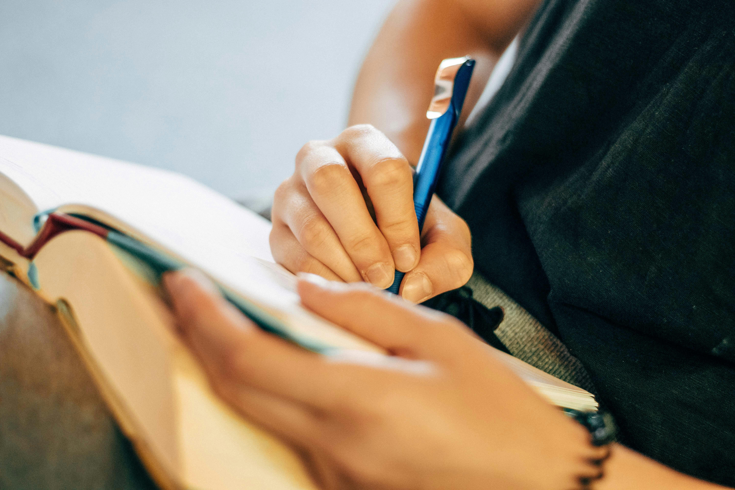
(1) Not the length, the width: how wide is the blue ballpoint pen at x=439, y=136? No need to be exact. Tell me briefly.
Solution: Probably around 10 mm.
(2) Please compute the straight-line distance between the blue ballpoint pen at x=439, y=136 and the pen clip at x=447, y=84. No need to be exact. Tell me briefly.
Solution: That's roughly 24 mm.
